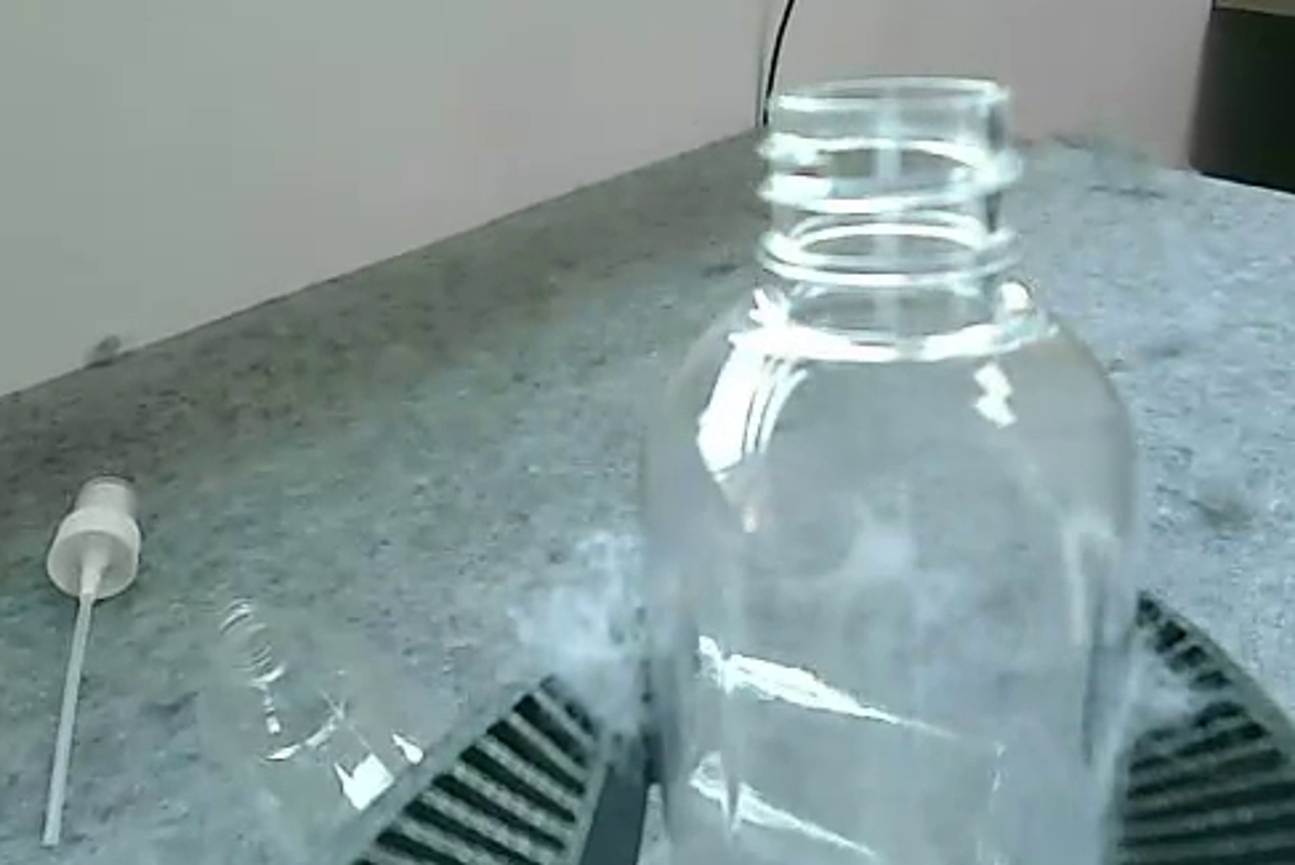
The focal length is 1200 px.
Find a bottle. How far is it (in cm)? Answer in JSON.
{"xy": [301, 714], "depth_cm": 30.5}
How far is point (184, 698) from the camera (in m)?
0.31
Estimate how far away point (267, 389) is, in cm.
45.1
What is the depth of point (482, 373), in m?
0.46
